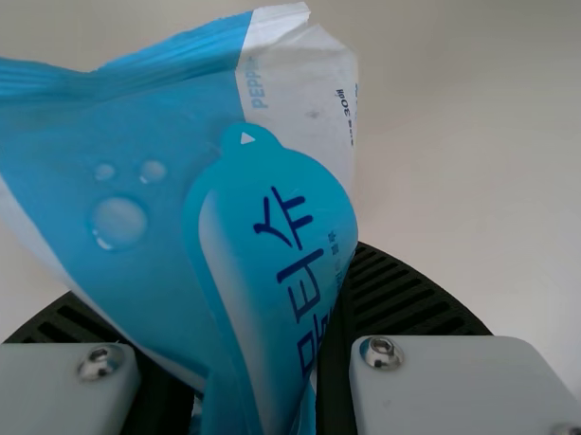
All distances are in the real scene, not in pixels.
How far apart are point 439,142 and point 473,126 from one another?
0.030 meters

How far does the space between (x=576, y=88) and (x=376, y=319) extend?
293 millimetres

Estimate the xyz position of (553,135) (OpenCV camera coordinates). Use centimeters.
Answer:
(19.2, -5.9, 26.7)

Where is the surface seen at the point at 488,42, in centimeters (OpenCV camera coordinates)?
(13.4, -11.8, 24.6)

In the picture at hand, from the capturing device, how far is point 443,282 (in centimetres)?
24.8

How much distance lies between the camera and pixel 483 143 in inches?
9.84

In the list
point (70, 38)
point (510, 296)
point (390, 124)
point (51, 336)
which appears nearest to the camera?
point (51, 336)

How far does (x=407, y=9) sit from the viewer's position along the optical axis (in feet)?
0.744

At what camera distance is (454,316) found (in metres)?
0.082

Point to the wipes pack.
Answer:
(148, 190)

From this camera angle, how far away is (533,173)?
264mm

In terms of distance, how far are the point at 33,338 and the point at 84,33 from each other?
0.162 meters

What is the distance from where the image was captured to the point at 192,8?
0.628ft

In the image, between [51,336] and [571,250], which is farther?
[571,250]

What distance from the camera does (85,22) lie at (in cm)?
17.8

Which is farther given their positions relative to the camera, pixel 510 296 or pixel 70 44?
pixel 510 296

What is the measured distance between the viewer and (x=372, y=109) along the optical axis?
22.5cm

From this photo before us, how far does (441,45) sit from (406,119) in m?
0.056
